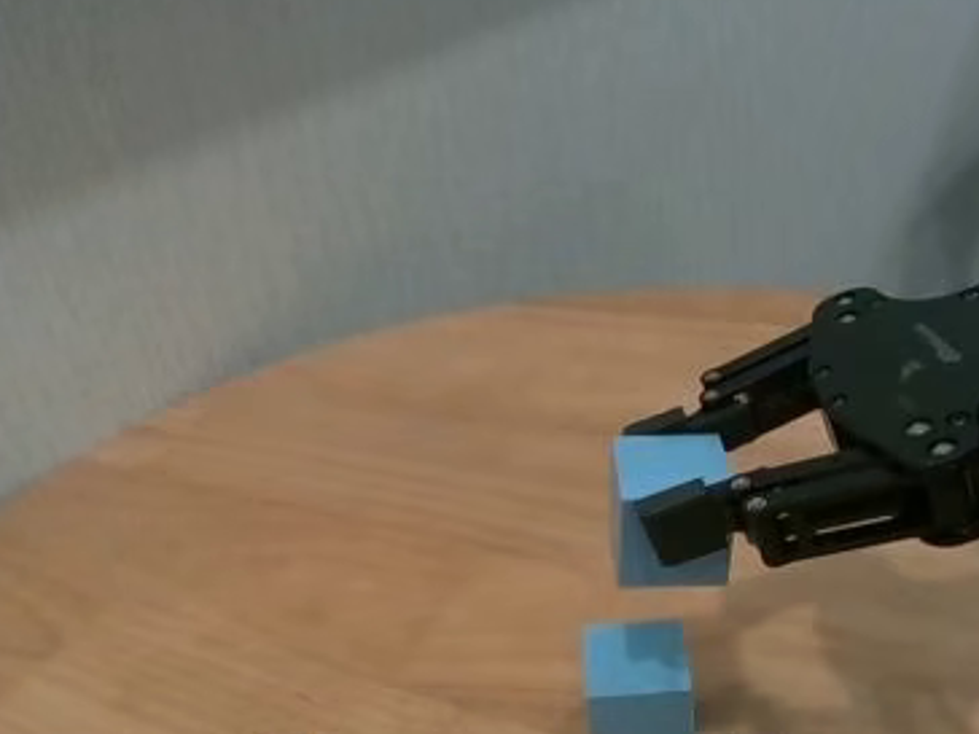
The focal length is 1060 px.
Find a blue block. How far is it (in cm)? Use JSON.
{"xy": [638, 662], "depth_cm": 30.7}
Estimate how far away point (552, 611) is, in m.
0.377
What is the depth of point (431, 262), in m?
0.667
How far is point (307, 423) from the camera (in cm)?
51.9
